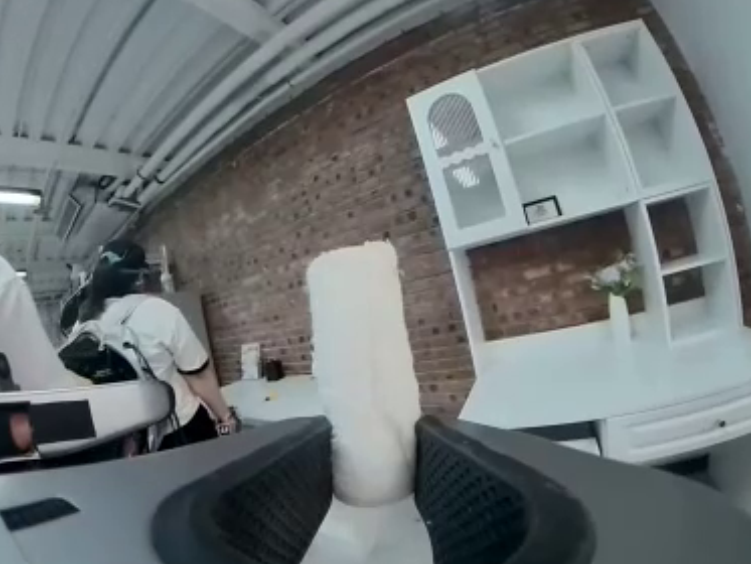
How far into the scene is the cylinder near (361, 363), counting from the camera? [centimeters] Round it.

10 cm

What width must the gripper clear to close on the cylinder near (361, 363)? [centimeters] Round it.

4 cm

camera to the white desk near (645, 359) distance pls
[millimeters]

778 mm

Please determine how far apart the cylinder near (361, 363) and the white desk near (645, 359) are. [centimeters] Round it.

114 cm

